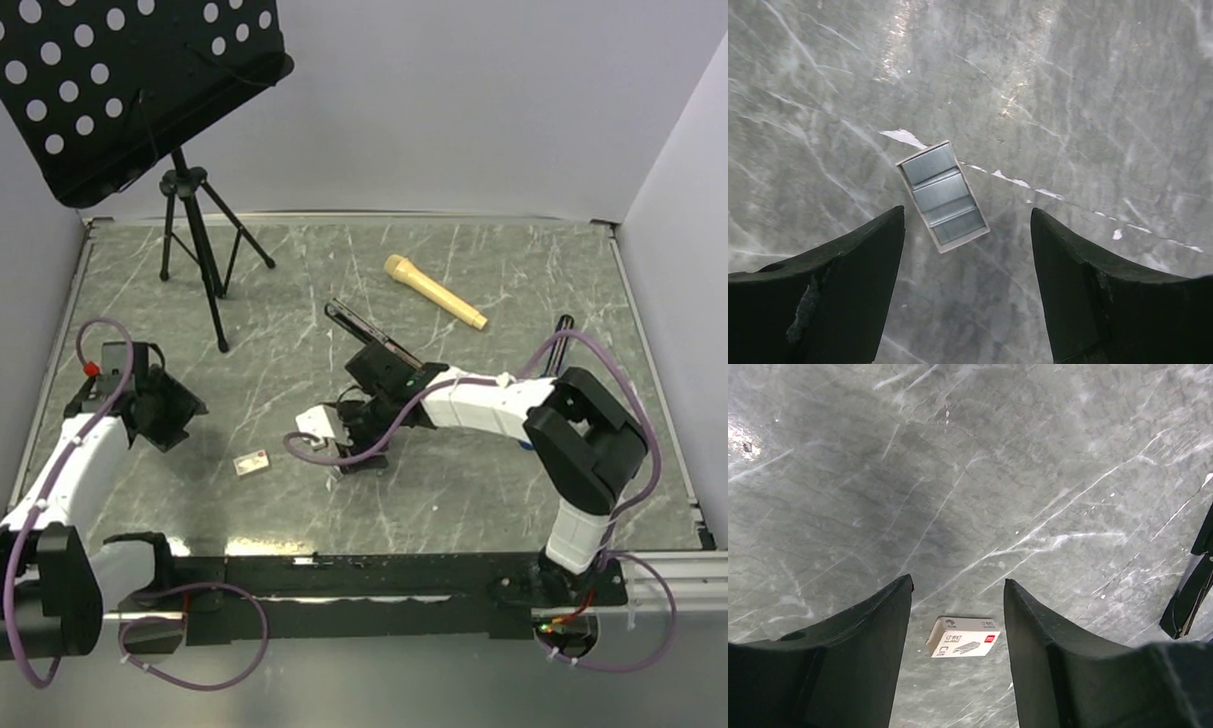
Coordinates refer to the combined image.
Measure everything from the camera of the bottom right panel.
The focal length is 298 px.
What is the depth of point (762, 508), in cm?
14.7
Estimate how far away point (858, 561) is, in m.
0.183
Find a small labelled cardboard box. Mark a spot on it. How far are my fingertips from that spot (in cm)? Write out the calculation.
Where the fingertips would meet: pixel (957, 583), depth: about 14.9 cm
Small labelled cardboard box: pixel (964, 637), depth: about 23.4 cm
Ahead = object depth - fingertip depth = 23.4 - 14.9 = 8.5 cm
Right of the fingertips: about 0.2 cm
Down from the fingertips: about 5.3 cm
Total distance = sqrt(ahead^2 + right^2 + down^2) = sqrt(8.5^2 + 0.2^2 + 5.3^2) = 10.0 cm
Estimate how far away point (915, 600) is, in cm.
21.7
